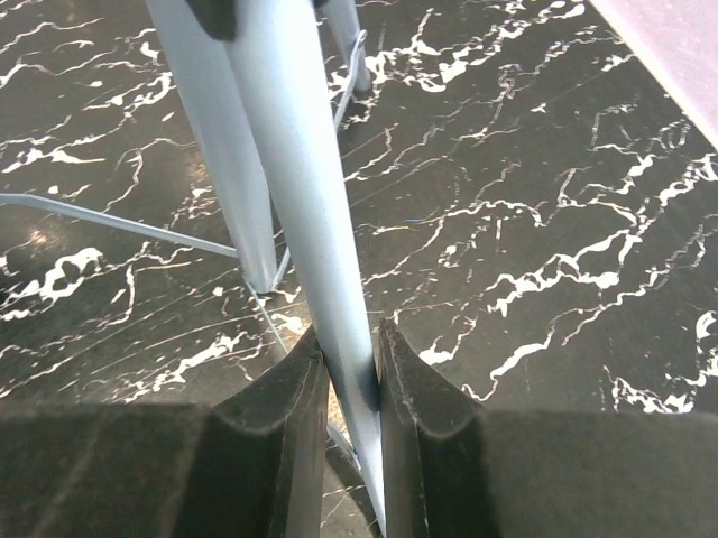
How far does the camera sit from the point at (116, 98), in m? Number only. 0.330
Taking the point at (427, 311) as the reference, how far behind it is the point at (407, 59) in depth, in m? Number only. 0.059
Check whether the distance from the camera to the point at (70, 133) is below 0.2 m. No
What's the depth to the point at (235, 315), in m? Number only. 0.300
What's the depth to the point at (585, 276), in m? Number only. 0.348
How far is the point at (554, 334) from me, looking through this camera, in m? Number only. 0.331
